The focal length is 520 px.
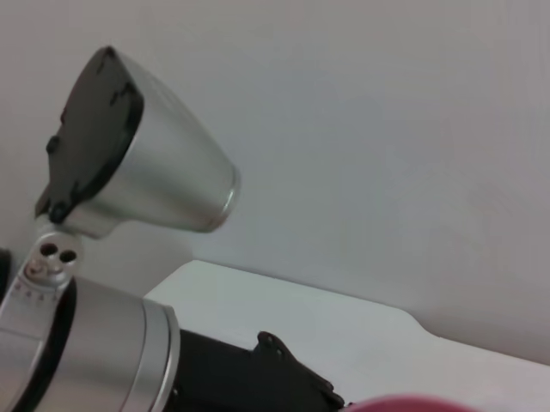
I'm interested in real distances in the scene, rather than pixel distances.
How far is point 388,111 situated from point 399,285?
203 mm

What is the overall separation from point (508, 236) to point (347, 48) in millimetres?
203

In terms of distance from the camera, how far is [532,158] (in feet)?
1.248

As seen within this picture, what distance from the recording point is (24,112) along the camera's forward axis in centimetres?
85.9

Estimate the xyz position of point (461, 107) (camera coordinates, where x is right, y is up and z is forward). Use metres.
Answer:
(0.136, 0.075, 0.393)

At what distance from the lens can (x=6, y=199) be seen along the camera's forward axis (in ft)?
2.973

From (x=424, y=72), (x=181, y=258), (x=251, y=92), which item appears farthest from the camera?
(x=181, y=258)

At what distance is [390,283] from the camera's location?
55.8 centimetres

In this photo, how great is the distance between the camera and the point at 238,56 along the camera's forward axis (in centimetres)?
50.4

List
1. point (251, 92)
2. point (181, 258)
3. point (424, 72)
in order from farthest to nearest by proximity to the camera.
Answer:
point (181, 258), point (251, 92), point (424, 72)

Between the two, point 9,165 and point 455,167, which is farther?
point 9,165

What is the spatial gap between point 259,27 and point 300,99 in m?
0.074

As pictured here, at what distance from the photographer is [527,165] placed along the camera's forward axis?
1.265 ft

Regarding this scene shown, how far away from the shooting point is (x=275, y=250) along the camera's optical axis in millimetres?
656

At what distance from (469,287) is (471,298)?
0.015 metres

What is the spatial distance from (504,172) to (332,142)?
0.515ft

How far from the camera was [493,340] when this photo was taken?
0.512 m

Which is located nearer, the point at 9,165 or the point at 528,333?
the point at 528,333

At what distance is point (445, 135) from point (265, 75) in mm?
181

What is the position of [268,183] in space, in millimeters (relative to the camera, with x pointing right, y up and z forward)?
(-14, 27, 585)

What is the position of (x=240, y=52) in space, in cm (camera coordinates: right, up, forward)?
(-3.9, 14.8, 50.0)

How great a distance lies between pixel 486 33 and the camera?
1.156ft

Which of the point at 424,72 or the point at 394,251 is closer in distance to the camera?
the point at 424,72
